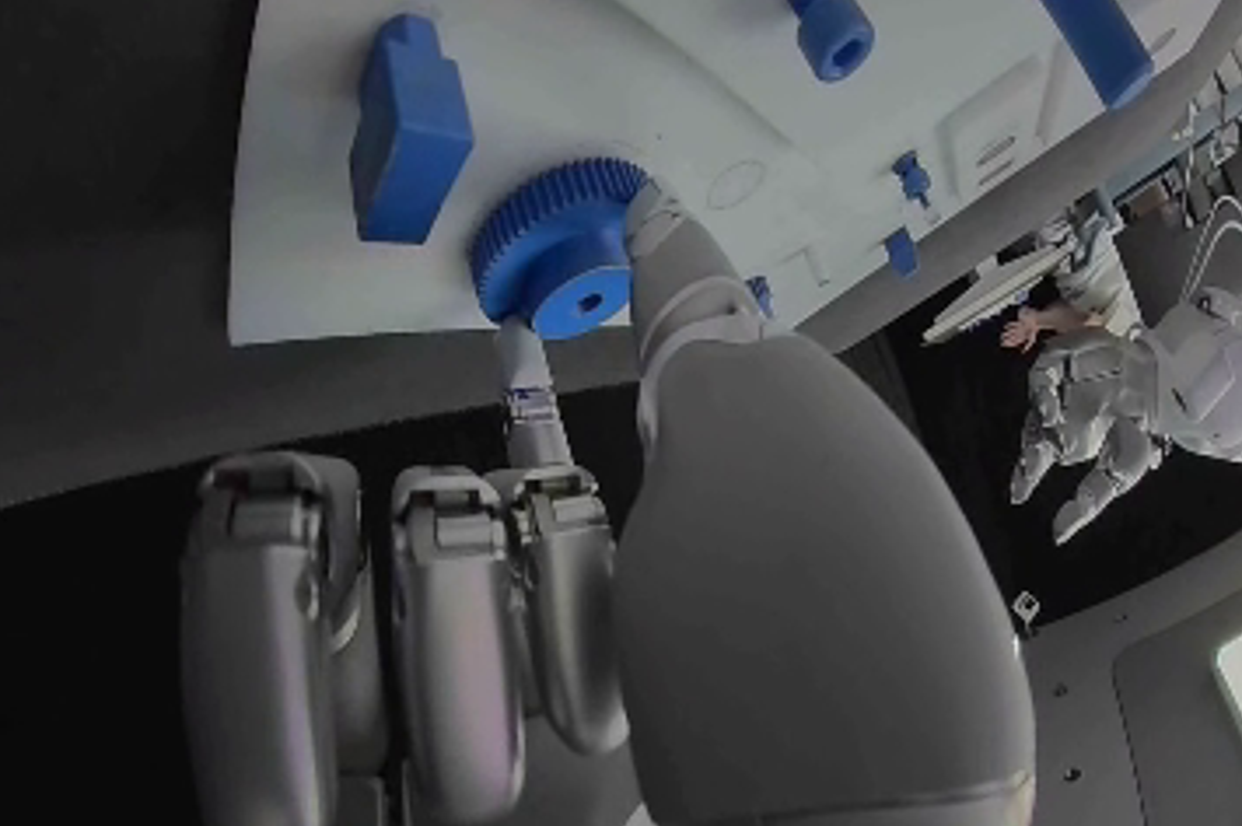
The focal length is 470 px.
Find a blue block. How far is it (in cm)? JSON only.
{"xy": [411, 141], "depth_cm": 5.6}
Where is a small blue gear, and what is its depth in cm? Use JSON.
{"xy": [551, 257], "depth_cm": 12.6}
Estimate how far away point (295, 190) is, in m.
0.081
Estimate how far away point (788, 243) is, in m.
0.226
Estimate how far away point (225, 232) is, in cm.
8.3
